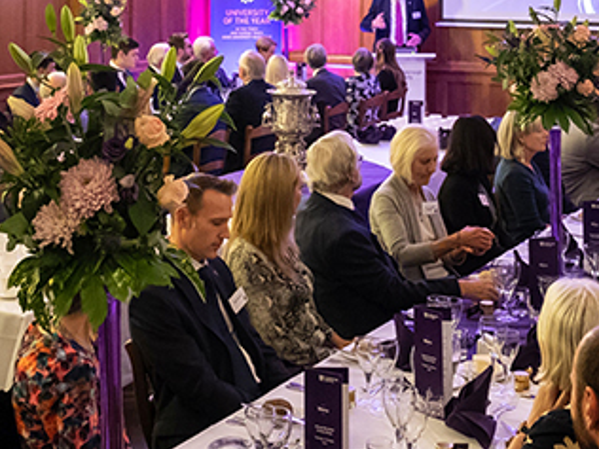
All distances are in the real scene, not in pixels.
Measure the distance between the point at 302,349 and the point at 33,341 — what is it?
153cm

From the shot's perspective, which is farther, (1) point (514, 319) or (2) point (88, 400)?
(1) point (514, 319)

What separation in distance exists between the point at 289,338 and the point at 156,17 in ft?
34.4

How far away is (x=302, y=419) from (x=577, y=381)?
4.34 ft

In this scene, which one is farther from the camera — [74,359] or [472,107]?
[472,107]

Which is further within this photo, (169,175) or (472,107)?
(472,107)

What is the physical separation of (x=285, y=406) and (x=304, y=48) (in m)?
12.7

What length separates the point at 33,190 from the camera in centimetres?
244

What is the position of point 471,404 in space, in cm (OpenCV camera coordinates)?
(48, 51, 377)

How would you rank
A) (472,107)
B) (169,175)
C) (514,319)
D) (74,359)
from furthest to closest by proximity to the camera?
(472,107) → (514,319) → (74,359) → (169,175)

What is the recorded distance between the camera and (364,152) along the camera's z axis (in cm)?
948

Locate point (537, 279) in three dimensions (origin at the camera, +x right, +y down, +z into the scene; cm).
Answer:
(89, 20, 500)

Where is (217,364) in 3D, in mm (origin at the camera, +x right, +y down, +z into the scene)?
(-261, 436, 4071)

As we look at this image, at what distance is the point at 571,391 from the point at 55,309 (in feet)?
3.87

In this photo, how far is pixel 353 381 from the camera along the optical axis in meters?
4.09

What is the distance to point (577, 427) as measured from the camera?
2.68 m

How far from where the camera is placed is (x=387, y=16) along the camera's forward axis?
1514 cm

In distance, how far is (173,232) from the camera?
3.98m

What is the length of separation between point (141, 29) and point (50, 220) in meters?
12.3

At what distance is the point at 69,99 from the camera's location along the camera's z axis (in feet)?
7.98

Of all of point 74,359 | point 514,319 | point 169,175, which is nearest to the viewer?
point 169,175

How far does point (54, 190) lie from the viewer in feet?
7.95

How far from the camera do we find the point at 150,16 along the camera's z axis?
47.8ft
